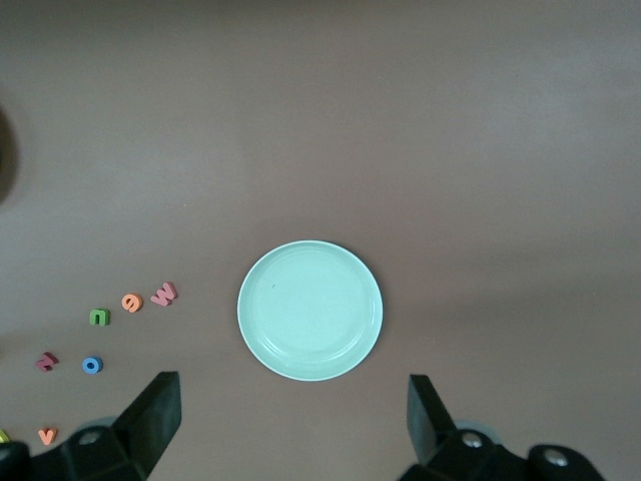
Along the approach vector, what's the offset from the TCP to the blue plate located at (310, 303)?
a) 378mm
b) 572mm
a) 378mm
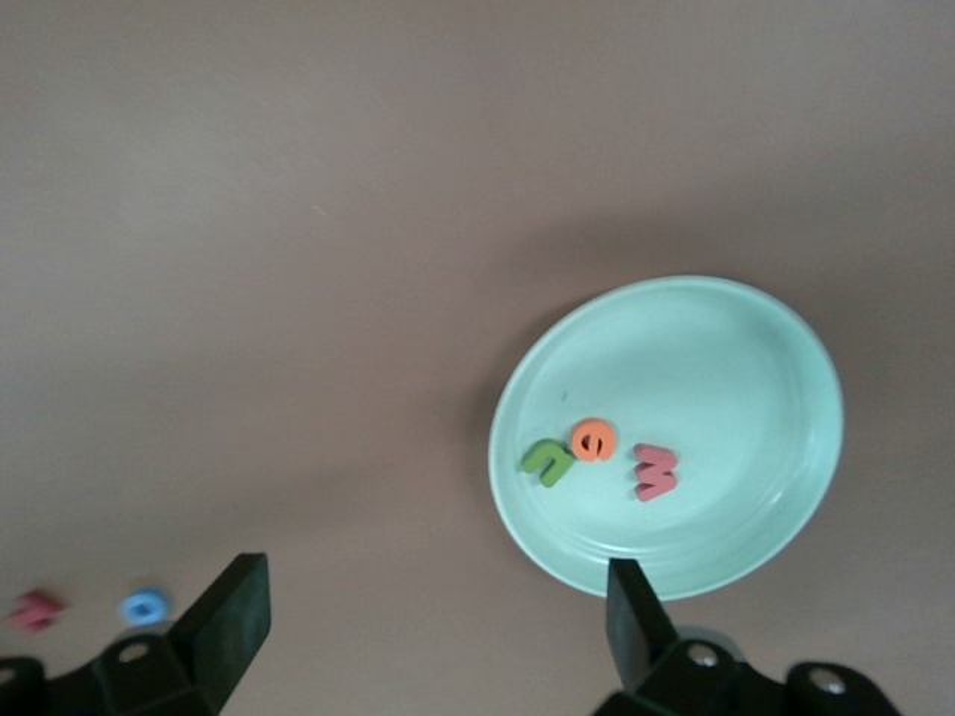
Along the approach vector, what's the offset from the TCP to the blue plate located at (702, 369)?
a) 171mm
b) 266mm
a) 171mm
